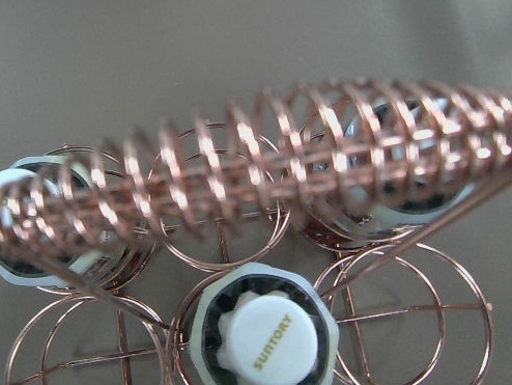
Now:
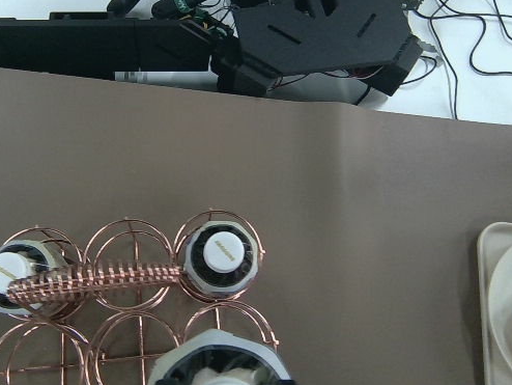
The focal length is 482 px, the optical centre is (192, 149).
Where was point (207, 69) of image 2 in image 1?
out of view
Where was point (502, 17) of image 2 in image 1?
out of view
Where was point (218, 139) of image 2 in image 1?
[279, 17]
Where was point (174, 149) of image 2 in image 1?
[221, 44]
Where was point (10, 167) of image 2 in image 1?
[0, 113]
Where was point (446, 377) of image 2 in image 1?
out of view
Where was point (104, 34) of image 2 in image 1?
out of view
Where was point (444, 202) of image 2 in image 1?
out of view
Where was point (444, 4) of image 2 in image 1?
out of view
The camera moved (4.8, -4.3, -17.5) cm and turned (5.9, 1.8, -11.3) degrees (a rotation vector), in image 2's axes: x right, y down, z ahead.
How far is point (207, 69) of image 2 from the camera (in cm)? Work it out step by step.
In image 1: out of view, so can't triangulate
Estimated depth ~ 71.7 cm
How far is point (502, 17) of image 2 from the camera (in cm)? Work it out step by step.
In image 1: out of view, so can't triangulate
Estimated depth ~ 83.8 cm
